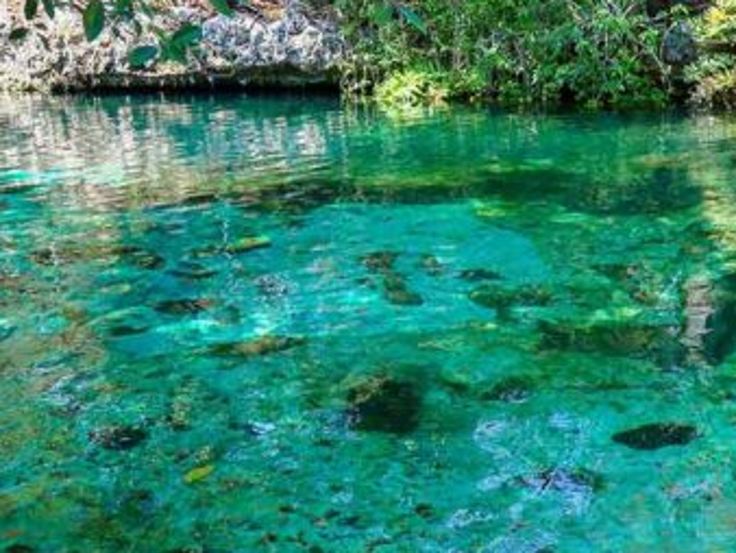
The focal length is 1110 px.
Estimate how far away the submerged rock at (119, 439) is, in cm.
519.9
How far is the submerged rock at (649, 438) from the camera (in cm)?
504.7
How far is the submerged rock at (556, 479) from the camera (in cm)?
462.1
